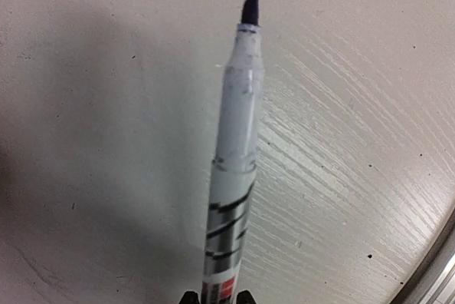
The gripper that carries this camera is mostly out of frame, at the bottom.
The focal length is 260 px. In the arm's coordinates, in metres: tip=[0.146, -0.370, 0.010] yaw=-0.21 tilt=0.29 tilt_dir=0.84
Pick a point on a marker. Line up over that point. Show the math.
Marker: at (234, 162)
Spot straight below the gripper: (220, 299)
Offset right in the image ≈ 0.006 m
Offset up in the image ≈ 0.053 m
Image right, in the arm's axes = (cos(yaw), sin(yaw)) = (cos(-0.21), sin(-0.21)) = (0.978, -0.208)
Image up, in the arm's axes = (-sin(yaw), cos(yaw)) = (0.208, 0.978)
Move = offset right × image right + offset up × image up = 0.006 × (0.978, -0.208) + 0.053 × (0.208, 0.978) = (0.017, 0.051) m
Target = tip + move = (0.146, -0.370) + (0.017, 0.051) = (0.163, -0.319) m
Length of the move = √(0.017² + 0.051²) = 0.054 m
Already lined up (within 0.02 m)? 0.054 ≥ 0.02, so no
